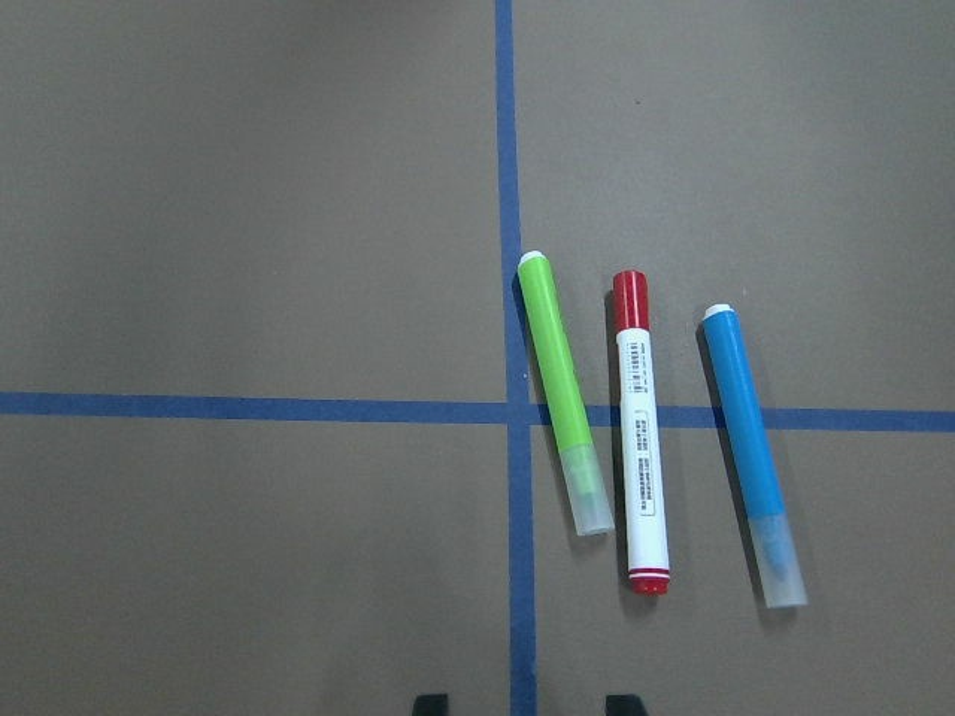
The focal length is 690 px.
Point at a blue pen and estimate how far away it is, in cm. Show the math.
Location: (778, 563)
Edges: (719, 305), (787, 606)
Size in the image = sqrt((787 - 719)^2 + (606 - 305)^2) = 309 px
Physical size ≈ 13.0 cm
Distance from the camera = focal length * physical size / size in the image = 690 * 13.0 / 309 = 29.0 cm
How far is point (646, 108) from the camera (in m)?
0.383
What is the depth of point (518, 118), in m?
0.375
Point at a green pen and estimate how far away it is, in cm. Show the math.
Location: (569, 416)
Edges: (527, 252), (597, 533)
Size in the image = sqrt((597 - 527)^2 + (533 - 252)^2) = 290 px
Physical size ≈ 13.2 cm
Distance from the camera = focal length * physical size / size in the image = 690 * 13.2 / 290 = 31.4 cm
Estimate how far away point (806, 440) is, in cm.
30.4
